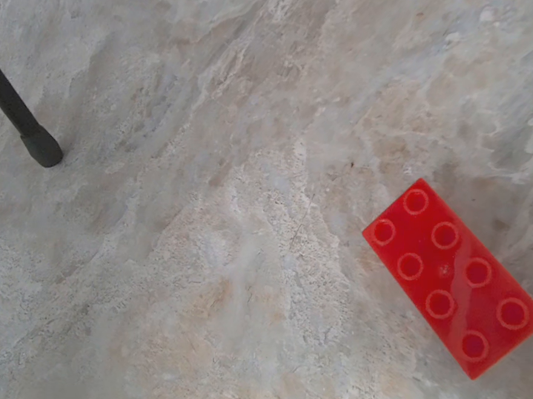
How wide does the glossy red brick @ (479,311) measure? 1.2 inches
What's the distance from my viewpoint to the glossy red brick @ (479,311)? 5.5 inches
